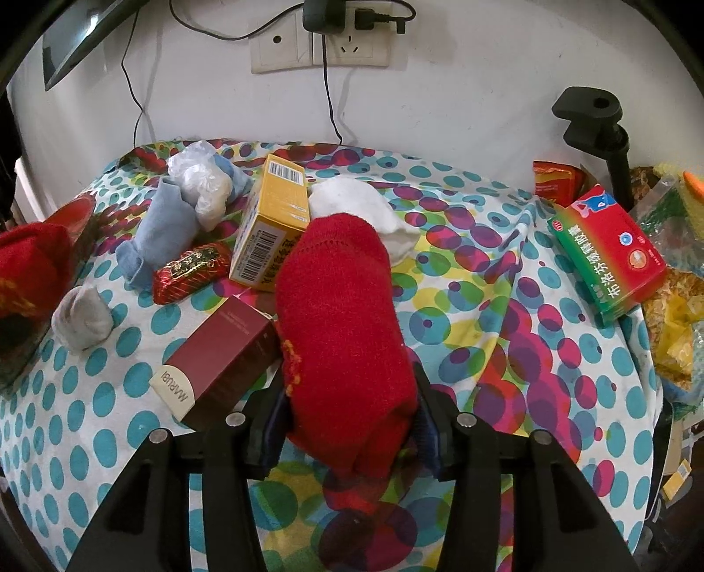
viewer distance to the red candy pack at 191,271:
6.0 inches
the blue sock at 159,232 distance from viewpoint:
6.0 inches
the yellow box at 273,224 camera range:
5.0 inches
front-most of the maroon MARUBI box at 216,357, the plastic bag at 200,182:
The maroon MARUBI box
farther from camera (the white sock at 361,206 vs point 456,422):
The white sock at 361,206
deeper of point 521,240 and point 476,242:
Point 476,242
which farther point 512,342 vs point 472,256:
Point 472,256
point 146,280 depth value:
6.0 inches
